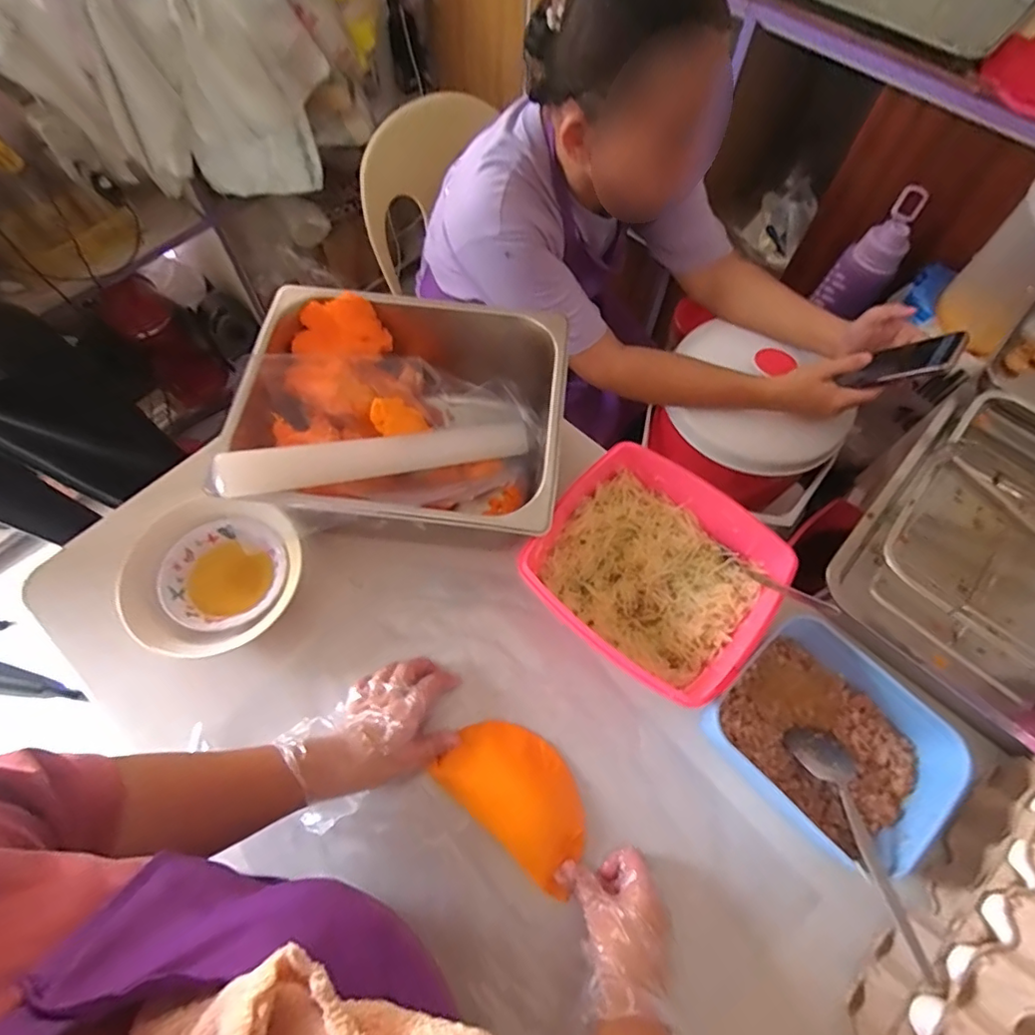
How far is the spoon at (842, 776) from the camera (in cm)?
48.4
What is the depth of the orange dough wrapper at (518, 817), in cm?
52.8
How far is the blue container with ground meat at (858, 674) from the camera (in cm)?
53.0
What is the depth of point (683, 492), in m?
0.506
